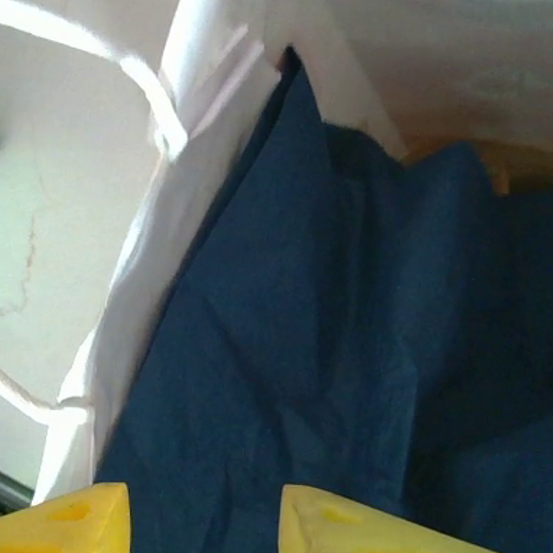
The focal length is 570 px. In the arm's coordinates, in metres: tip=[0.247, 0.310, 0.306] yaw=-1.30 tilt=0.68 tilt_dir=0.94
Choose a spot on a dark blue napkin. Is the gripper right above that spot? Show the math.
Dark blue napkin: at (373, 338)
Going straight down, the gripper lands at: (358, 418)
Offset right in the image ≈ 0.004 m
Offset up in the image ≈ 0.028 m
Image right, in the arm's axes = (cos(yaw), sin(yaw)) = (cos(-1.30), sin(-1.30)) = (0.267, -0.964)
Image up, in the arm's axes = (-sin(yaw), cos(yaw)) = (0.964, 0.267)
Move = offset right * image right + offset up * image up = 0.004 * (0.267, -0.964) + 0.028 * (0.964, 0.267) = (0.028, 0.004) m
Target = tip + move = (0.247, 0.310) + (0.028, 0.004) = (0.275, 0.314) m
Length of the move = sqrt(0.028^2 + 0.004^2) = 0.028 m
Lined up (within 0.02 m)? 0.028 >= 0.02, so no
